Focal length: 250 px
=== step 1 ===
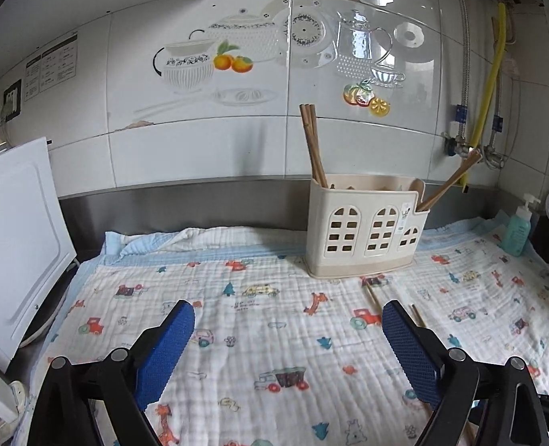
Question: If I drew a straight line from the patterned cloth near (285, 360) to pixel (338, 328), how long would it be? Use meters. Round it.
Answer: 0.08 m.

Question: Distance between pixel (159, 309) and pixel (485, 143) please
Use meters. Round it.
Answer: 0.77 m.

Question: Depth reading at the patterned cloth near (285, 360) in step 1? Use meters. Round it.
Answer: 0.23 m.

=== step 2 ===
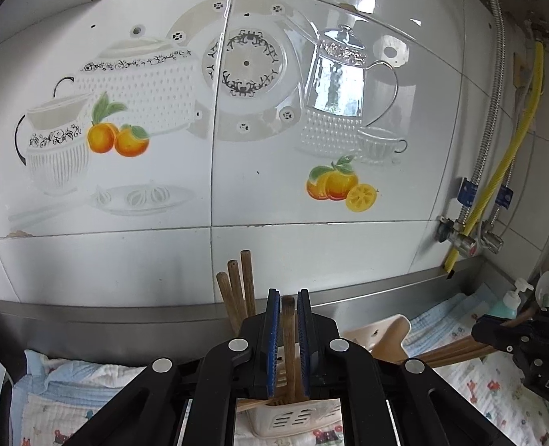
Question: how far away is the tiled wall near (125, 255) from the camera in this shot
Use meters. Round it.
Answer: 0.23 m.

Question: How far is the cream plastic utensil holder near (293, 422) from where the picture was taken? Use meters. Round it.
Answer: 0.20 m.

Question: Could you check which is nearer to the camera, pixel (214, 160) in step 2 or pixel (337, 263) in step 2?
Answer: Pixel (214, 160) in step 2.

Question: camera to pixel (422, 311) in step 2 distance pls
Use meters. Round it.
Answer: 0.43 m.

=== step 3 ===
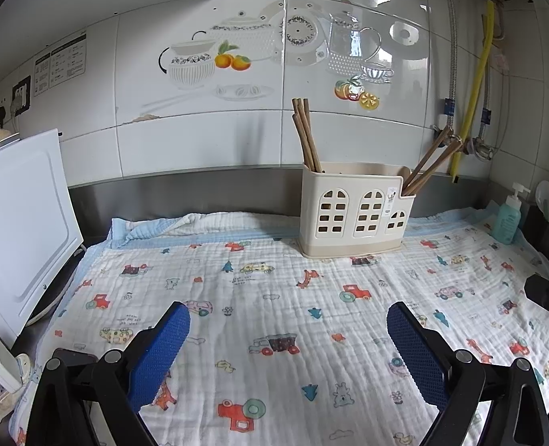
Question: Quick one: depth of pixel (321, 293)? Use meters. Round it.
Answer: 0.32 m.

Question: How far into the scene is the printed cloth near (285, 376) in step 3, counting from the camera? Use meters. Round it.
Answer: 0.21 m.

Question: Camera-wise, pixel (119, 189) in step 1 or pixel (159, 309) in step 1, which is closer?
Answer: Pixel (159, 309) in step 1.

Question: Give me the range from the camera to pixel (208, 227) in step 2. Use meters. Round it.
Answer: 0.25 m.

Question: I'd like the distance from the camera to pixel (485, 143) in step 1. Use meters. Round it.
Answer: 0.43 m.

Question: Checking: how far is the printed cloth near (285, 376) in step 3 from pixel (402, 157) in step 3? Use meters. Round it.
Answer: 0.50 m.

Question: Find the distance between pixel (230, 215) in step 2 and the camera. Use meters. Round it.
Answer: 0.25 m.

